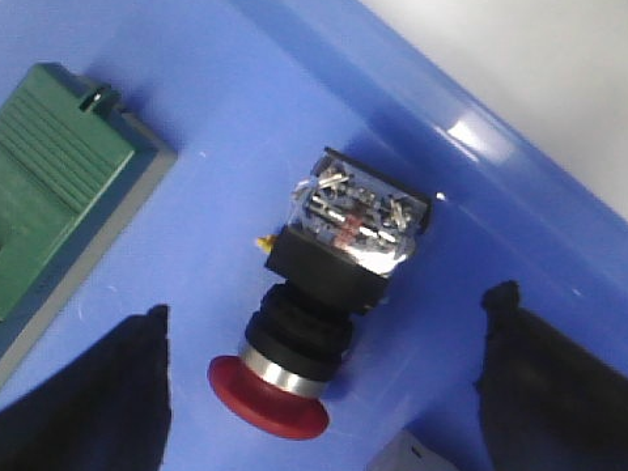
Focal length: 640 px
Ranking the surface at <285, 75> and the surface at <134, 380> by distance from the camera, which comes out farther?
Answer:
surface at <285, 75>
State how much farther from the camera the surface at <5, 387> is than the surface at <419, 204>. (Unit: meters) Digits only.
Answer:
0.06
In this picture, how far from the camera is the surface at <12, 157>? (Unit: meters) Digits only.
Answer:
0.20
camera to the surface at <212, 38> distance pls
(Unit: meters) Digits only.
Answer:
0.21
Depth to the surface at <581, 257>, please. (Unit: meters) Digits only.
Answer:
0.17
Report the point-to-point distance between the surface at <5, 387> and the surface at <581, 257>. (Unit: meters) Digits only.
Answer:
0.20
